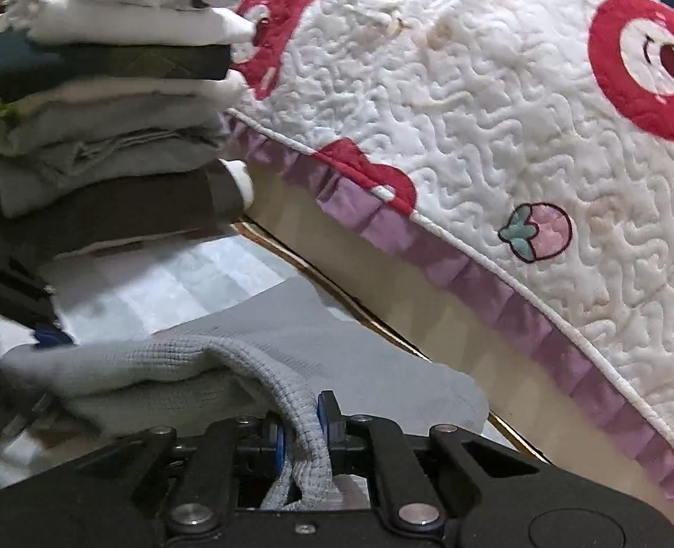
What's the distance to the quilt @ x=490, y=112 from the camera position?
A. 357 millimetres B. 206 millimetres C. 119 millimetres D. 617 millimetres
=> A. 357 millimetres
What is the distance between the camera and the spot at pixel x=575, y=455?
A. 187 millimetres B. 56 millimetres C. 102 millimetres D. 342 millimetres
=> D. 342 millimetres
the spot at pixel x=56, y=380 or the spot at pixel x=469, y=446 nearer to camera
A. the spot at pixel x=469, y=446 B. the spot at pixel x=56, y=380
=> A. the spot at pixel x=469, y=446
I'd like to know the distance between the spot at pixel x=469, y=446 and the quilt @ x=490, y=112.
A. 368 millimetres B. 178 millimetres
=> A. 368 millimetres
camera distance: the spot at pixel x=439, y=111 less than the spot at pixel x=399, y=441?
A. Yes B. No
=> B. No
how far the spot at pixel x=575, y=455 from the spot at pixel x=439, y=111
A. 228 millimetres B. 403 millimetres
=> B. 403 millimetres
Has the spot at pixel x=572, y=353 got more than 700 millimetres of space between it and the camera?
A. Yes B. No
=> B. No
